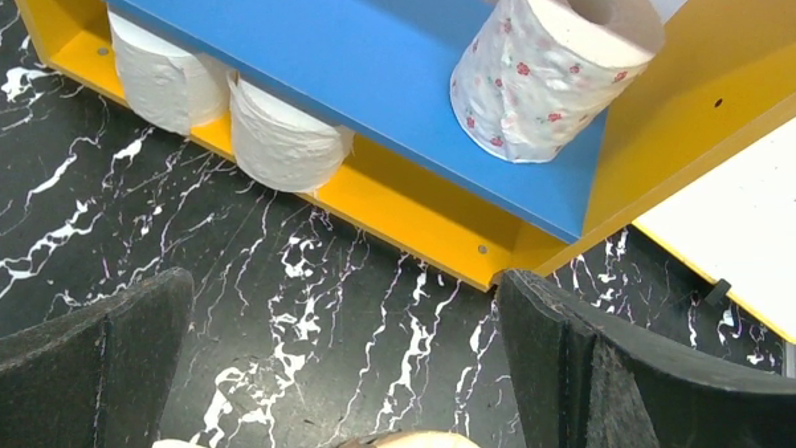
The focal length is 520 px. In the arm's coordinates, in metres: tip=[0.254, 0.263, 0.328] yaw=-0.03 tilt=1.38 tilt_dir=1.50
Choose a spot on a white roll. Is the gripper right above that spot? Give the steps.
White roll: at (567, 36)
Spot straight below the gripper: (273, 421)
Error right in the picture ≈ 0.142 m
Error up in the picture ≈ 0.188 m
Picture right, in the arm's axes = (cos(yaw), sin(yaw)) = (cos(-0.03), sin(-0.03)) = (1.000, -0.030)
Picture up, in the arm's axes = (-sin(yaw), cos(yaw)) = (0.030, 1.000)
Move = error right × picture right + error up × picture up = 0.142 × (1.000, -0.030) + 0.188 × (0.030, 1.000) = (0.148, 0.184) m
New position = tip + move = (0.254, 0.263) + (0.148, 0.184) = (0.402, 0.447) m
Length of the move = √(0.148² + 0.184²) = 0.236 m
Lined up (within 0.02 m)? 0.236 ≥ 0.02, so no
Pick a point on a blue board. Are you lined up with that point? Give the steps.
Blue board: at (326, 19)
Spot straight below the gripper: (273, 421)
Error right in the picture ≈ 0.008 m
Error up in the picture ≈ 0.289 m
Picture right, in the arm's axes = (cos(yaw), sin(yaw)) = (cos(-0.03), sin(-0.03)) = (1.000, -0.030)
Picture up, in the arm's axes = (-sin(yaw), cos(yaw)) = (0.030, 1.000)
Move = error right × picture right + error up × picture up = 0.008 × (1.000, -0.030) + 0.289 × (0.030, 1.000) = (0.017, 0.289) m
New position = tip + move = (0.254, 0.263) + (0.017, 0.289) = (0.271, 0.552) m
Length of the move = √(0.017² + 0.289²) = 0.289 m
Lined up (within 0.02 m)? 0.289 ≥ 0.02, so no
